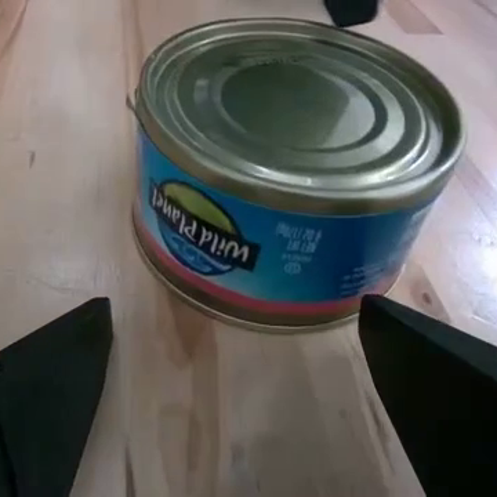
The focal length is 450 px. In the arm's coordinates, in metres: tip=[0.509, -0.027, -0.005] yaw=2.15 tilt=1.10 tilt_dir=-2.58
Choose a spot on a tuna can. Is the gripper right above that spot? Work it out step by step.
Tuna can: pixel (296, 166)
Spot straight below the gripper: (247, 321)
Offset right in the image: about 0.007 m
Offset up in the image: about 0.014 m
Image right, in the arm's axes = (cos(yaw), sin(yaw)) = (cos(2.15), sin(2.15)) = (-0.547, 0.837)
Image up, in the arm's axes = (-sin(yaw), cos(yaw)) = (-0.837, -0.547)
Move = offset right * image right + offset up * image up = 0.007 * (-0.547, 0.837) + 0.014 * (-0.837, -0.547) = (-0.016, -0.002) m
New position = tip + move = (0.509, -0.027) + (-0.016, -0.002) = (0.493, -0.029) m
Distance to move = sqrt((-0.016)^2 + (-0.002)^2) = 0.016 m
Lined up (within 0.02 m)? 0.016 < 0.02, so yes
